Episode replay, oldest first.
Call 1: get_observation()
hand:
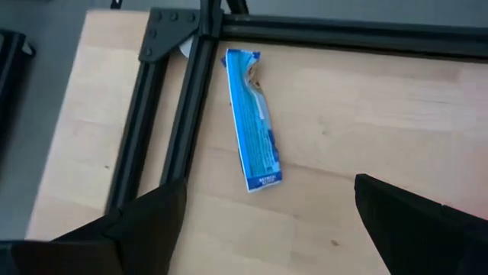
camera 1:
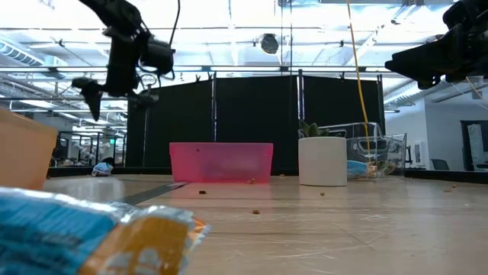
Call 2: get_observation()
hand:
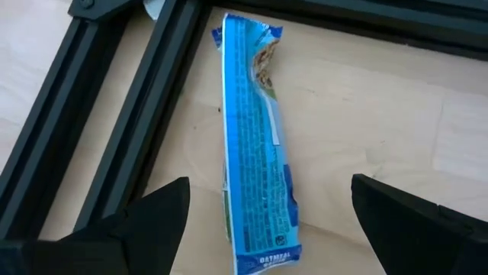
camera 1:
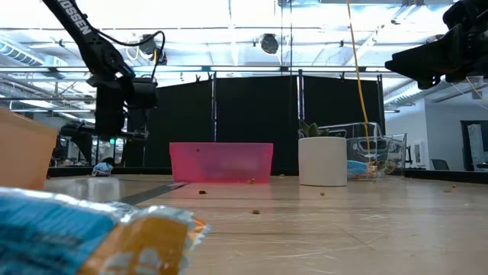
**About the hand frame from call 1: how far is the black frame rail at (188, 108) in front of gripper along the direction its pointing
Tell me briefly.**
That'd be 5.6 inches.

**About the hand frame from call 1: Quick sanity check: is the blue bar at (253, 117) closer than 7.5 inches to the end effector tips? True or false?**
true

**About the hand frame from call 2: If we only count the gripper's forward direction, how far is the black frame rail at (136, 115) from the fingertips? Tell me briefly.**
Close to 1.5 inches.

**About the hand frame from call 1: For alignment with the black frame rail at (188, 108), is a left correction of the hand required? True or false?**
true

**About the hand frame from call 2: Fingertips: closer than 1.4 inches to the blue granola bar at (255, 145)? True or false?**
true

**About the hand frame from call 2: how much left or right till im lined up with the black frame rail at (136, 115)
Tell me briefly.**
It comes to 2.8 inches left.

